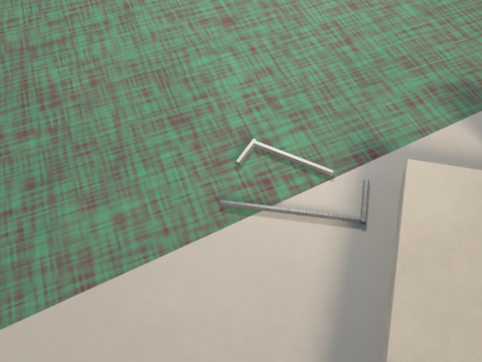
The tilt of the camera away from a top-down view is 39 degrees.
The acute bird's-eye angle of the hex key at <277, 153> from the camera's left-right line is 31 degrees.
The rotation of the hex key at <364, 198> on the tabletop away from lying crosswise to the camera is 12 degrees.
